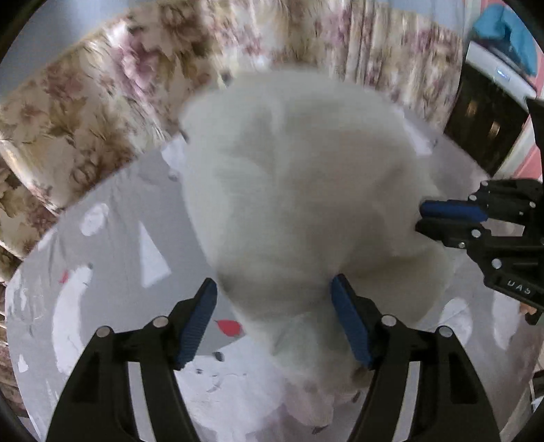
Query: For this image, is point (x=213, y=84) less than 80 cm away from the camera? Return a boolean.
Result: true
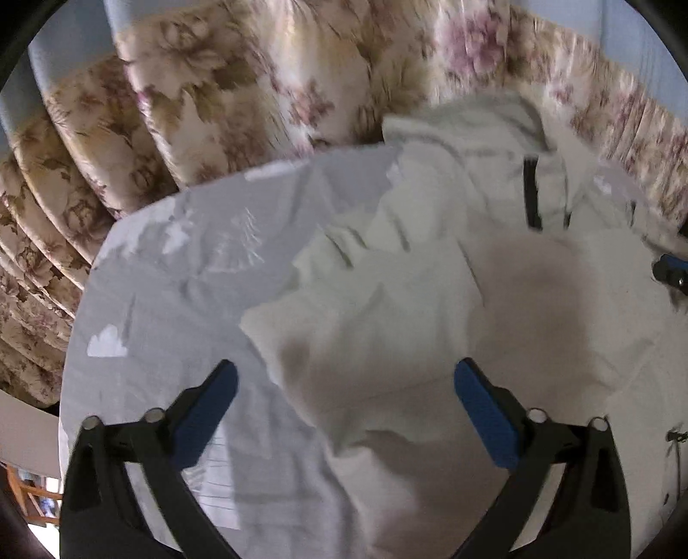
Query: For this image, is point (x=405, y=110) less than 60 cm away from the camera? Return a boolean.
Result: true
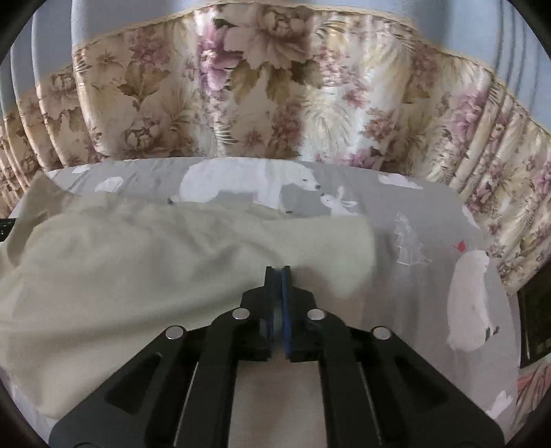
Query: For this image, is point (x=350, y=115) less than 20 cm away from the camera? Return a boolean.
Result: false
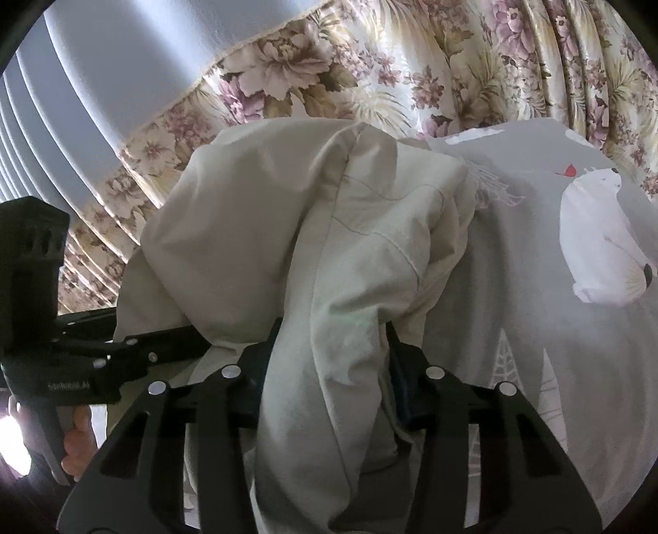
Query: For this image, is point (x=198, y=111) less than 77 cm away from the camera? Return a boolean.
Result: true
